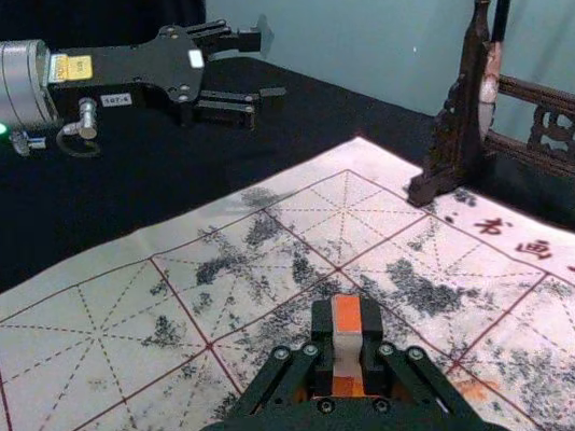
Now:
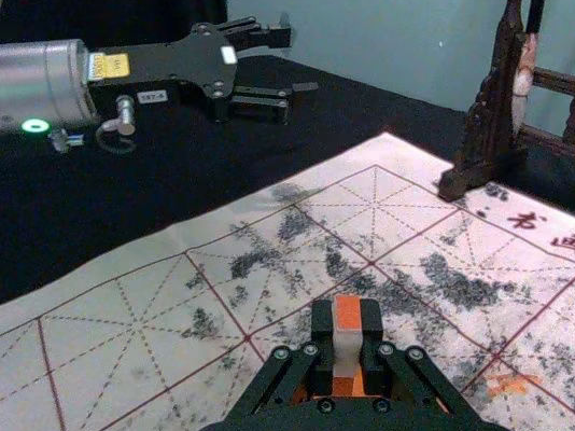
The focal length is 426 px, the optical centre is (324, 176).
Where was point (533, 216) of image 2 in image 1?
[499, 221]
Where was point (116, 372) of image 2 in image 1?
[72, 382]
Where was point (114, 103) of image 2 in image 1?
[76, 106]
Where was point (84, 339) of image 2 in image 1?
[40, 349]
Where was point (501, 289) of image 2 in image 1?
[464, 295]
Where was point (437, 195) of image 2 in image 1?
[407, 200]
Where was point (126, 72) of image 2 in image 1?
[89, 75]
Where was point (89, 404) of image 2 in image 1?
[42, 417]
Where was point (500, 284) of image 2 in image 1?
[464, 290]
